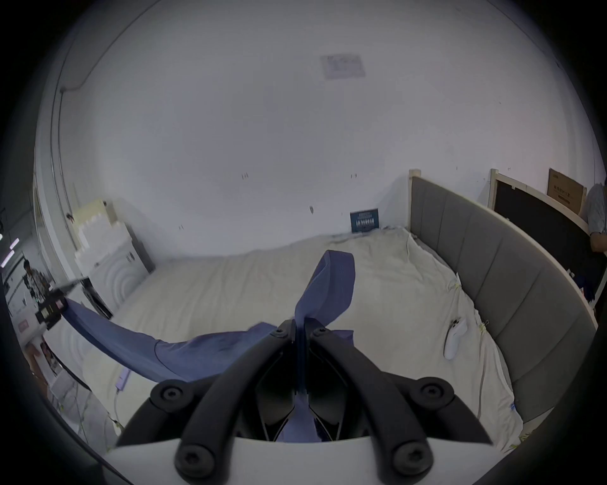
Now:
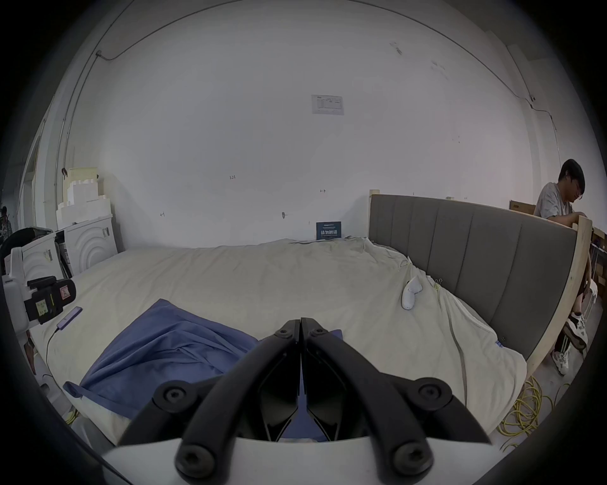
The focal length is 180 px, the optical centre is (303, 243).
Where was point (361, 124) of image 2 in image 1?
[389, 87]
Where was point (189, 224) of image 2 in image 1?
[212, 234]
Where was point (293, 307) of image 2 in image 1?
hidden
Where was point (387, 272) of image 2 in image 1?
[433, 300]
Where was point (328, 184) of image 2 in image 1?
[359, 167]
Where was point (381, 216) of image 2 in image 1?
[426, 209]
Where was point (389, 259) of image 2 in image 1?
[436, 274]
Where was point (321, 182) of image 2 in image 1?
[351, 166]
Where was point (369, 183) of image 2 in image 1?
[407, 161]
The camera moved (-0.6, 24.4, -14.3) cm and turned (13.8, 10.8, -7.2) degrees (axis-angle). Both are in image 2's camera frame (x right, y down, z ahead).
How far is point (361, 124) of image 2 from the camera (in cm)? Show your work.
In image 1: (389, 87)
Lens distortion: too large to triangulate
Depth by eye ~ 105.6 cm
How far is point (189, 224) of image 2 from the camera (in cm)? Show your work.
In image 1: (212, 234)
Lens distortion: too large to triangulate
Depth by eye ~ 116.6 cm
